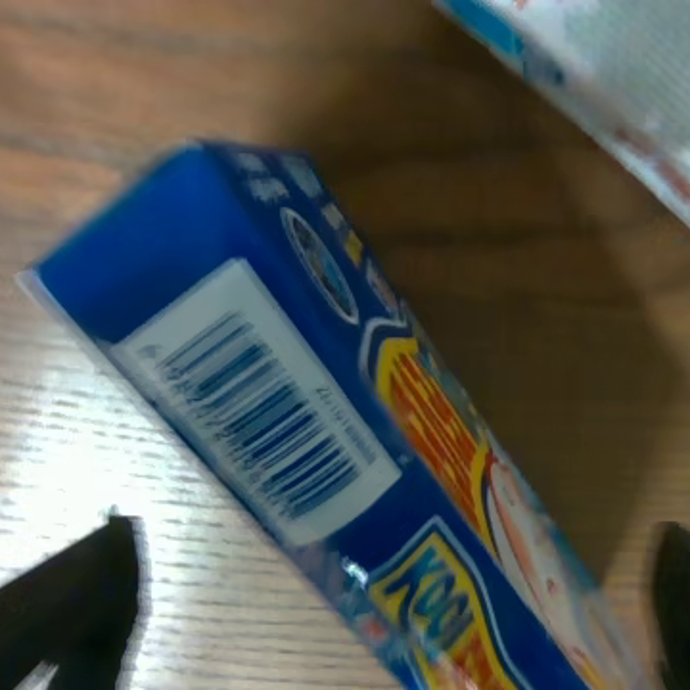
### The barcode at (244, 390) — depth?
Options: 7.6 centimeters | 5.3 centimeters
7.6 centimeters

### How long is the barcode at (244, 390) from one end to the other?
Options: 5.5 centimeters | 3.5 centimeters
3.5 centimeters

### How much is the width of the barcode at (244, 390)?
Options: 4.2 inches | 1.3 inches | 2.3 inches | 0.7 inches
0.7 inches

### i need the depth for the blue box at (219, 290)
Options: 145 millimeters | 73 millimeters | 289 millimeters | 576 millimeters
73 millimeters

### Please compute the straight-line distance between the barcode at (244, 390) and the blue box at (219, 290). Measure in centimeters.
1.2 centimeters

